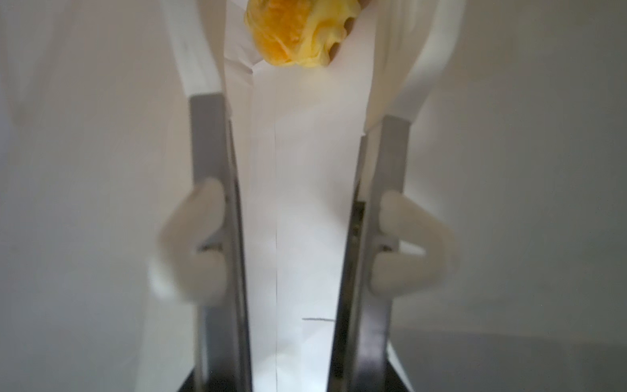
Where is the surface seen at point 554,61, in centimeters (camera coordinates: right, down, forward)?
(11.5, -6.1, 13.5)

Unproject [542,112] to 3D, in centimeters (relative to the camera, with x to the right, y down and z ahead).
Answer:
(11.3, -4.0, 14.1)

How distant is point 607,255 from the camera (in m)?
0.141

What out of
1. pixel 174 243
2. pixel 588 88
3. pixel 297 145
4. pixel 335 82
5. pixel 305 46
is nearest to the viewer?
pixel 174 243

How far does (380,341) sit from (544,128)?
0.461ft

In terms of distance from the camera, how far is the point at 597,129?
133 mm

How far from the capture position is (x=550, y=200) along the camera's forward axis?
148 millimetres

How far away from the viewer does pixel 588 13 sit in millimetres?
126

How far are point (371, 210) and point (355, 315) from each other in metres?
0.024

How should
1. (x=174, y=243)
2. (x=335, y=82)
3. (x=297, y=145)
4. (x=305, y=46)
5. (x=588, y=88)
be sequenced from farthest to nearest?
1. (x=297, y=145)
2. (x=335, y=82)
3. (x=305, y=46)
4. (x=588, y=88)
5. (x=174, y=243)

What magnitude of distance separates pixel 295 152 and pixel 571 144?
0.164m

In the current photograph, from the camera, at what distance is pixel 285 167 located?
234 millimetres

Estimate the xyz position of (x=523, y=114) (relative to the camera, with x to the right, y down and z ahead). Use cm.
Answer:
(10.7, -4.0, 14.5)

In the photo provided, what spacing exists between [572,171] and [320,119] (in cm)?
14.4

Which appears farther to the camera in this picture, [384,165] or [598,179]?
[598,179]

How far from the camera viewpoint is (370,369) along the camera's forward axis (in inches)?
2.59

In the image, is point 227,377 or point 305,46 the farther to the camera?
point 305,46

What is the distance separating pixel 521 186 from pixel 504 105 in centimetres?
4.1

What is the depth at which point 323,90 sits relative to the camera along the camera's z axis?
201 mm

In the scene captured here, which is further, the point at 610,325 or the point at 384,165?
the point at 610,325

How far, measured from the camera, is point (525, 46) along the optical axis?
139mm

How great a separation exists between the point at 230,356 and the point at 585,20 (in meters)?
0.190

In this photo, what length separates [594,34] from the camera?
0.126 m
